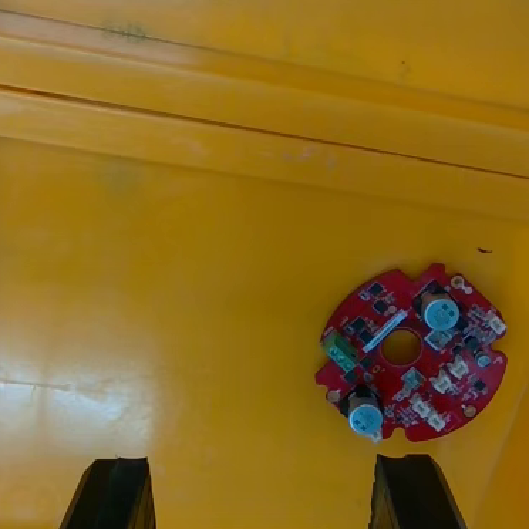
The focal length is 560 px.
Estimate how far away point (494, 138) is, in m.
0.187
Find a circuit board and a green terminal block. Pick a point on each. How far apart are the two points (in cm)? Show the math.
Circuit board: pixel (454, 369), depth ≈ 27.4 cm
Green terminal block: pixel (336, 346), depth ≈ 26.3 cm
Offset in the image plane ≈ 6.1 cm
Depth offset = 27.4 - 26.3 = 1.1 cm
Total distance = √(offset in the image plane² + depth offset²) = √(6.1² + 1.1²) = 6.2 cm
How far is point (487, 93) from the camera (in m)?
0.248
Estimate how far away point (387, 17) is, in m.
0.235
